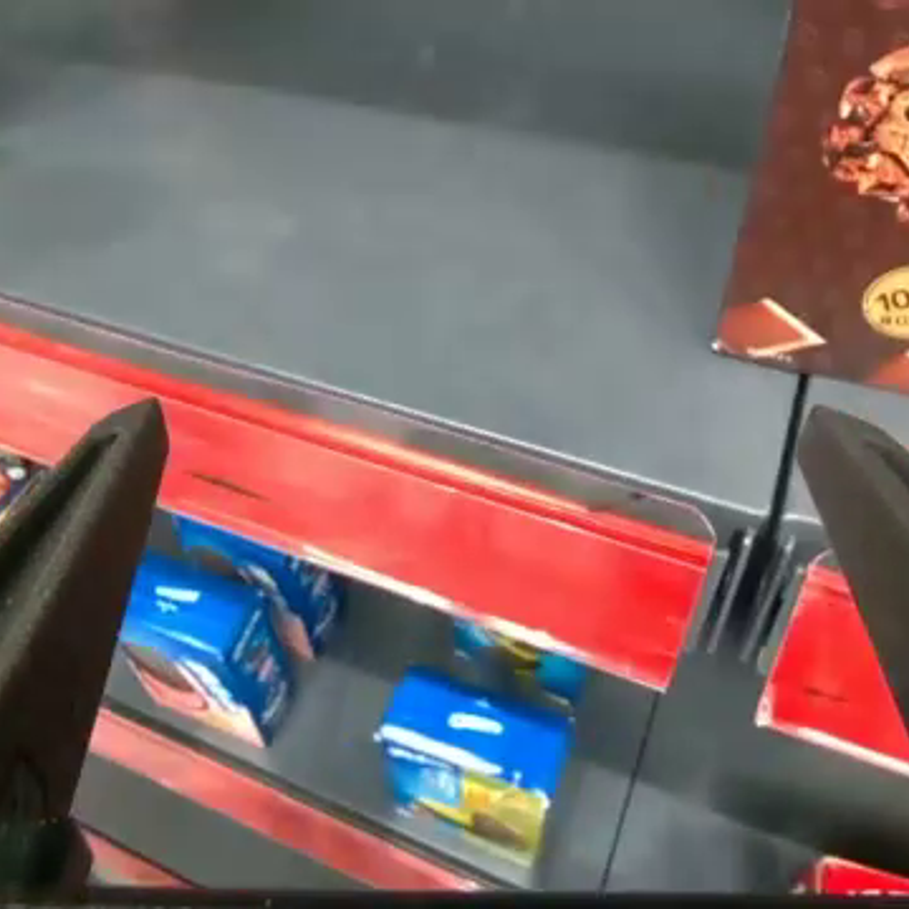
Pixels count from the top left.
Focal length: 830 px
Operator: need width of the cookie box at (475,746)
Tell me briefly.
Robot: Looks like 3.9 in.
